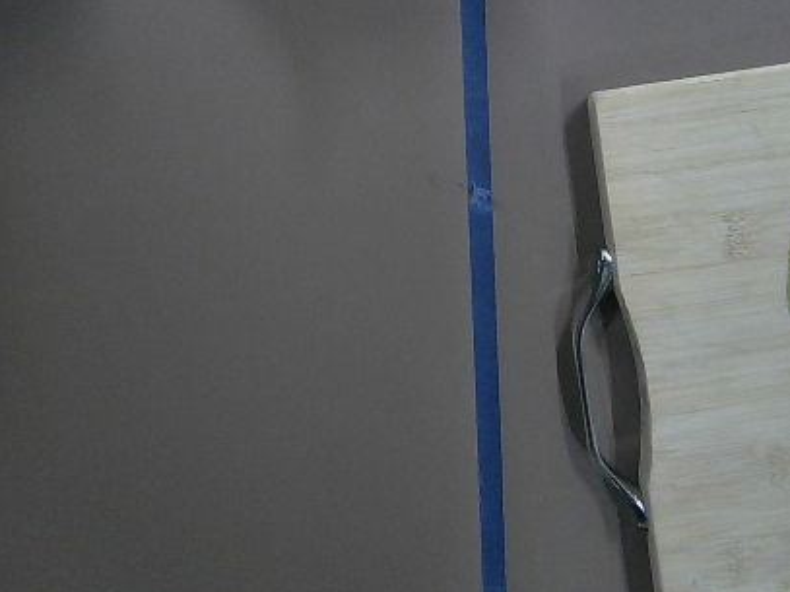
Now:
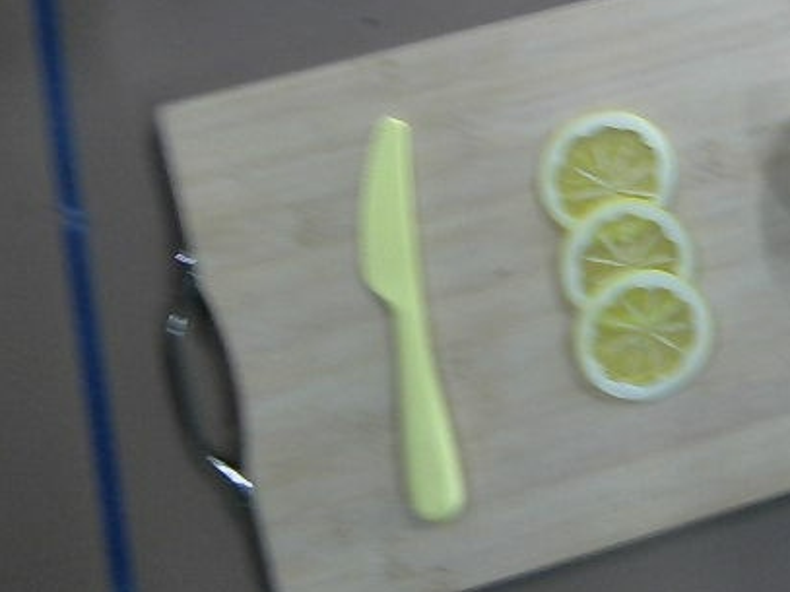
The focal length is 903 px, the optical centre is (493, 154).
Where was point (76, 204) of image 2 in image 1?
[489, 185]
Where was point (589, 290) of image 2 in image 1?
out of view
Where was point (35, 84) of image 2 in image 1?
[457, 53]
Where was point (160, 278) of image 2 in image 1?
[565, 271]
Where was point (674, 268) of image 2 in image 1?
out of view
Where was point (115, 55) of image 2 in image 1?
[542, 30]
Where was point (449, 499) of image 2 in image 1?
out of view
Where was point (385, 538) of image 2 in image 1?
[778, 585]
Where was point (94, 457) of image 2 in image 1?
[475, 456]
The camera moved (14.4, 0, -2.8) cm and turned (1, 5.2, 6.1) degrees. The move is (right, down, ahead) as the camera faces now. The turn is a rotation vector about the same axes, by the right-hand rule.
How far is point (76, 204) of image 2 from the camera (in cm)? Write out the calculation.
Match in image 1: (489, 185)
Lens distortion: small
With the camera's turn undone = (489, 185) rotated by (-1, -5.2, -6.1) degrees = (411, 206)
Parallax in x = 411 - 76 = 335 px
Pixels from centre = 411 - 493 = -82 px
Depth = (focal length * move right - pixels from centre * move ahead) / parallax = (903 * 14.4 - (-82) * (-2.8)) / 335 = (13003.2 - 229.6) / 335 = 12773.6 / 335 = 38.1 cm
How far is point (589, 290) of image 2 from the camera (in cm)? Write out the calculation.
Match in image 1: out of view, so can't triangulate
Estimated depth ~ 39.2 cm
